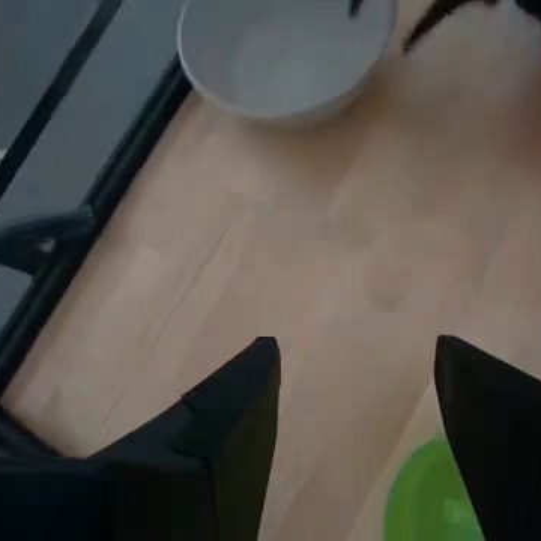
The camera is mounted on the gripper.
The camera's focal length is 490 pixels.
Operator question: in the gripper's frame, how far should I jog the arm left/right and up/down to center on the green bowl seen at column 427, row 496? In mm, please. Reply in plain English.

In the end effector's frame, pointing the fingers straight at the green bowl seen at column 427, row 496 calls for a shift of 63 millimeters to the right and 199 millimeters down.

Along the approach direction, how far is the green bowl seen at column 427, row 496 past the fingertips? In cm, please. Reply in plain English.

The approach depth from the fingertips to the green bowl seen at column 427, row 496 is about 16 centimeters.

